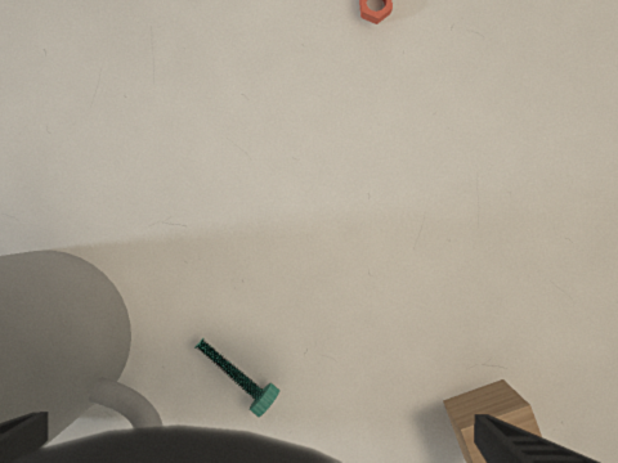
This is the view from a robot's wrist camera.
estimated depth of the cube at (493, 404): 19.3 cm
point-to-point distance the mug at (12, 346)–the cube at (493, 404): 17.3 cm
the nut at (372, 14) depth: 19.9 cm
the mug at (12, 346) camera depth: 13.9 cm
distance the nut at (372, 14) to the bolt at (243, 381): 16.4 cm
straight-line distance the surface at (545, 62) to the surface at (232, 14): 13.6 cm
